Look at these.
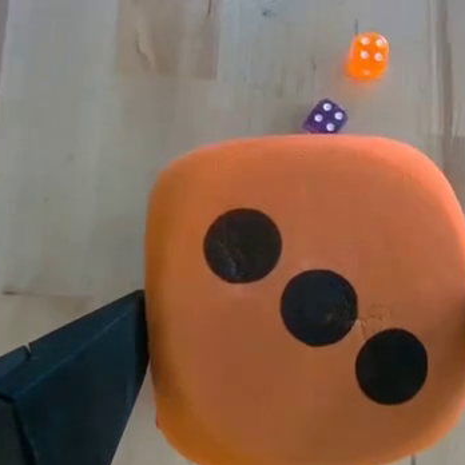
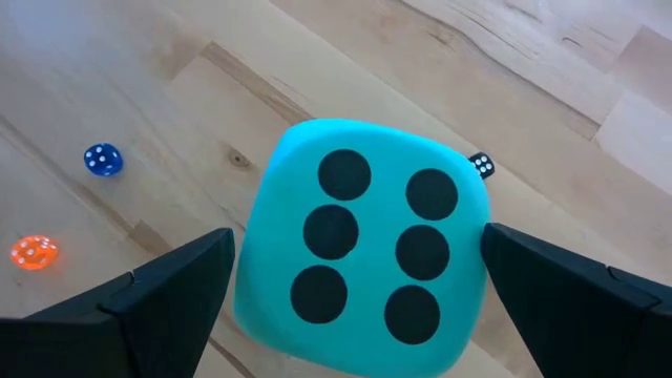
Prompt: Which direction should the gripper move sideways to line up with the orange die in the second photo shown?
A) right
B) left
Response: B) left

